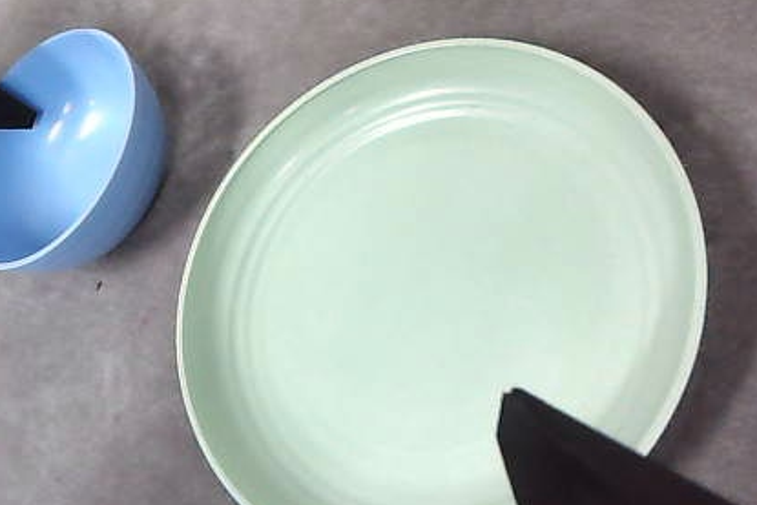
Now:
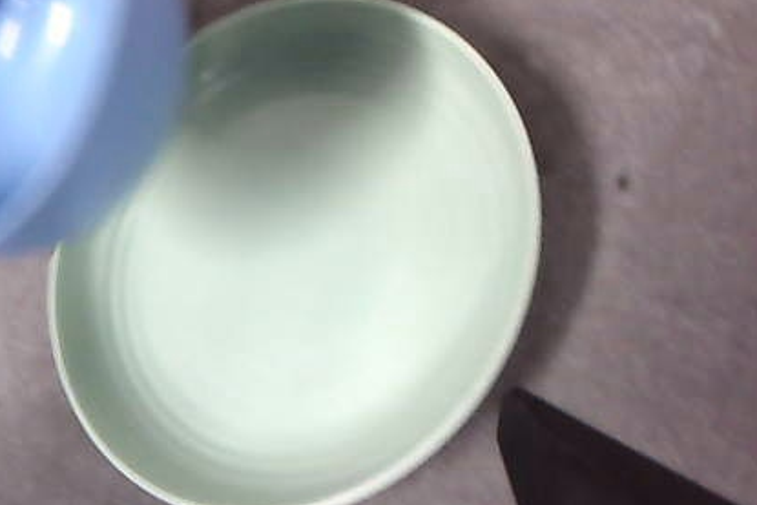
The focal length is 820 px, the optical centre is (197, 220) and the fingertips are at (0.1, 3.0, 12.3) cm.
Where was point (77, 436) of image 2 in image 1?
[194, 462]
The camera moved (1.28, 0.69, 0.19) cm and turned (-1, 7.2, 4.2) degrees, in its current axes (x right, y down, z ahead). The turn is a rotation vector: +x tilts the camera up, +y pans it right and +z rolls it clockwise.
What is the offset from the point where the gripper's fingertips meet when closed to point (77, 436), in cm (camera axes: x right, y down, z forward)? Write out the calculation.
Same point in image 1: (194, 462)
Lens distortion: small
With the camera's turn undone = (194, 462) rotated by (1, -7.2, -4.2) degrees = (108, 452)
Disparity in x = 108 - 77 = 31 px
Pixels from centre = 108 - 197 = -89 px
Depth = (focal length * move right - pixels from centre * move ahead) / disparity = (820 * 1.28 - (-89) * 0.19) / 31 = (1049.6 - (-16.91)) / 31 = 1066.51 / 31 = 34.4 cm
Right of the camera = (x - centre x) * depth / focal length = (77 - 197) * 34.4 / 820 = -5.0 cm
Down from the camera = (y - centre y) * depth / focal length = (436 - 220) * 34.4 / 820 = 9.1 cm
Offset = (right, down, depth) - fingertips = (-5.0, 9.1, 34.4) - (0.1, 3.0, 12.3) = (-5.1, 6.1, 22.1) cm
Between the fingers? no
